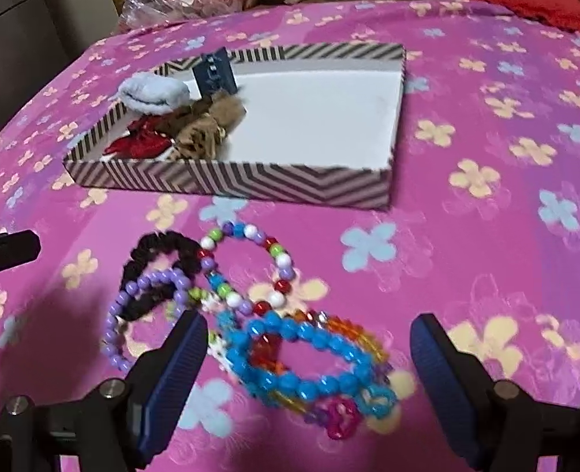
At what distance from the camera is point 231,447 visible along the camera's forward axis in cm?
15.4

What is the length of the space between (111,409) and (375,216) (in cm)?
20.0

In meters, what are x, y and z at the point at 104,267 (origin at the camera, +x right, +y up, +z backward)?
(-0.148, -0.026, -0.255)

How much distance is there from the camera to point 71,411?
7.1 centimetres

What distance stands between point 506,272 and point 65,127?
609 millimetres

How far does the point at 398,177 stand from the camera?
0.830ft

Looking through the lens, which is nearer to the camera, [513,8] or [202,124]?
[202,124]

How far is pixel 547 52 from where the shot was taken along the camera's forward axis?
36.3 cm

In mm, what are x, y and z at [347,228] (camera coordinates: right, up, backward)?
(38, 5, -231)

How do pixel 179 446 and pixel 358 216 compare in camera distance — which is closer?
pixel 179 446

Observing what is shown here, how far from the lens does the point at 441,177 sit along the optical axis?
244 millimetres

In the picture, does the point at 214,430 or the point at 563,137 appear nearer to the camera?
the point at 214,430

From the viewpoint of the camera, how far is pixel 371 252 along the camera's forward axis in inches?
8.47

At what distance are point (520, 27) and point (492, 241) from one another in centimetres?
51.4

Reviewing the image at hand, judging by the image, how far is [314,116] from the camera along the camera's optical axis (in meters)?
0.33

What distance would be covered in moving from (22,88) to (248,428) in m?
1.57

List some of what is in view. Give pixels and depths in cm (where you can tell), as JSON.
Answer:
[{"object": "striped tray", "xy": [229, 179], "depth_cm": 25.4}, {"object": "black scrunchie", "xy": [160, 249], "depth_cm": 24.9}, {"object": "purple bead bracelet", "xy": [114, 333]}, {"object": "multicolour bead bracelet", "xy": [276, 257]}, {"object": "blue bead bracelet", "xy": [322, 385]}]

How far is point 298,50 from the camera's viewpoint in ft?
1.25
